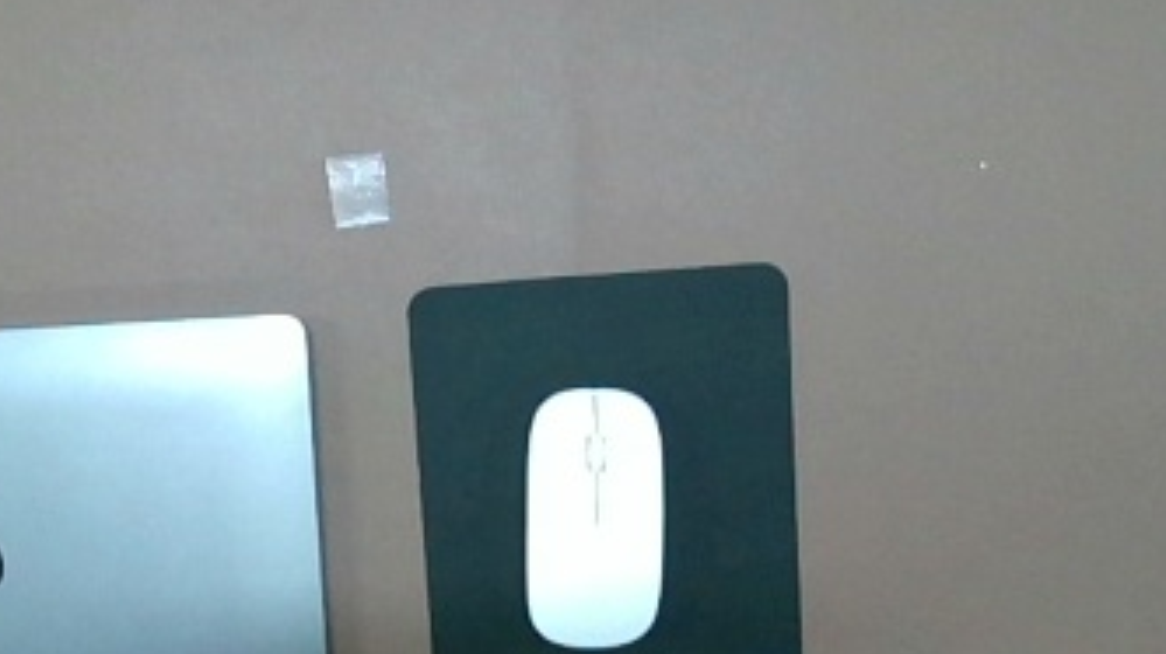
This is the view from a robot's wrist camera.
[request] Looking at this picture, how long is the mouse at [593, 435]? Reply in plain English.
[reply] The length of the mouse at [593, 435] is about 11.4 cm.
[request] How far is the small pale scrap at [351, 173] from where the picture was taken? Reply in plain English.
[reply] Relative to the camera, the small pale scrap at [351, 173] sits at a depth of 57.9 cm.
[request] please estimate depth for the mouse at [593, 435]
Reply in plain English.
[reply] The camera sees the mouse at [593, 435] at a depth of 59.0 cm.
